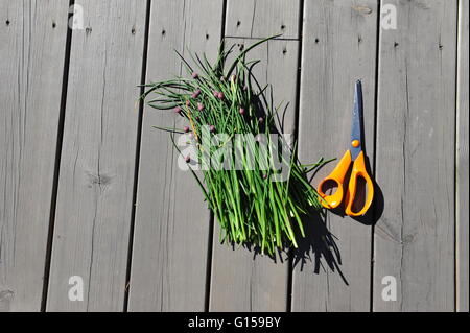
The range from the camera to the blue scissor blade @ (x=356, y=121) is 1.073m.
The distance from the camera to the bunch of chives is 1.059m.
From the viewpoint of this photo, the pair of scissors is 1.066m away.
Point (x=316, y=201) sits 1.059m from the camera.
